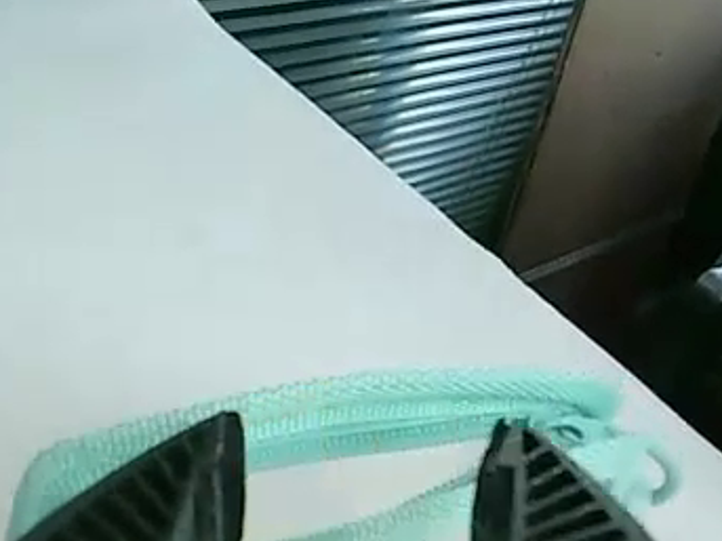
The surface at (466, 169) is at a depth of one thousand one hundred eighty millimetres.
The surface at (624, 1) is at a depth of one thousand sixty-eight millimetres.
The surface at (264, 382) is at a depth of four hundred thirty-two millimetres.
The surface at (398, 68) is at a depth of nine hundred ninety-three millimetres.
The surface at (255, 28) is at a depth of eight hundred forty-two millimetres.
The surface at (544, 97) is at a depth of one thousand one hundred thirty-eight millimetres.
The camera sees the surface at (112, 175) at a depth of five hundred ten millimetres.
